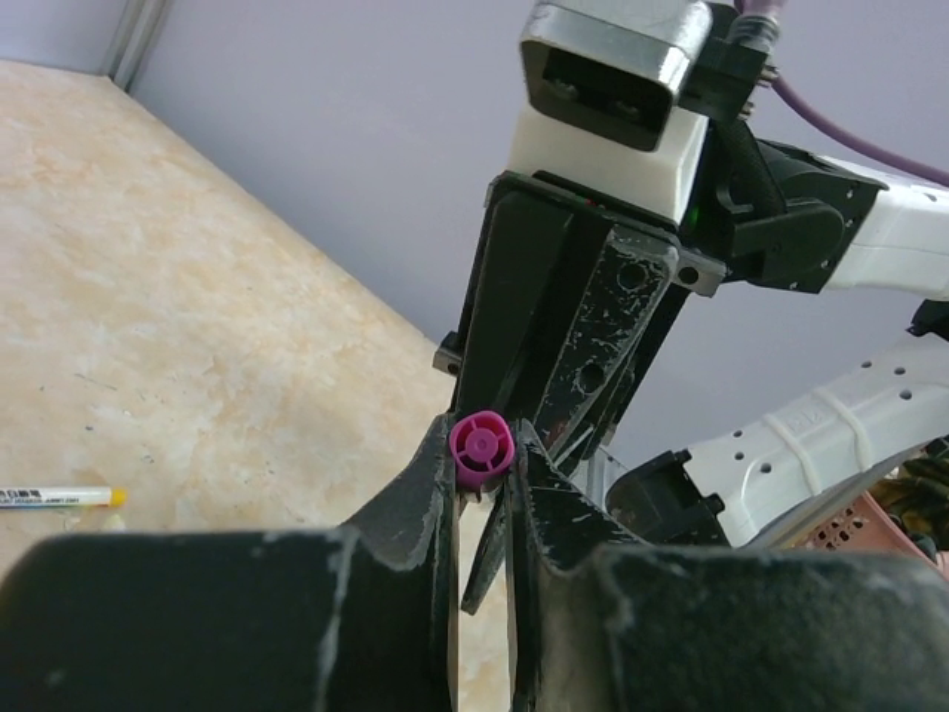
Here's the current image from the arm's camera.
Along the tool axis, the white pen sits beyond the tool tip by 0.039 metres.
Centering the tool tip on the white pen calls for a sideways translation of 0.220 metres to the left.
